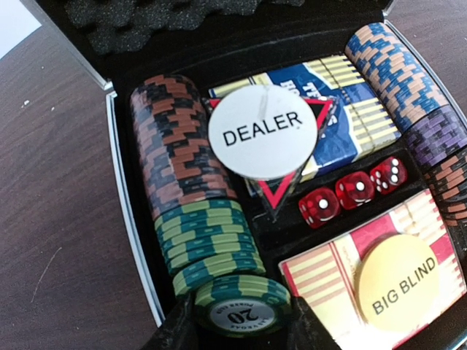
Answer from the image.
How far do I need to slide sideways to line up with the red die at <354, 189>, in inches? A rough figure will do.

Right by 2 in.

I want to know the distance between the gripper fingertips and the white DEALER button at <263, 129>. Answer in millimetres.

77 mm.

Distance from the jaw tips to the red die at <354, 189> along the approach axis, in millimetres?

40 mm.

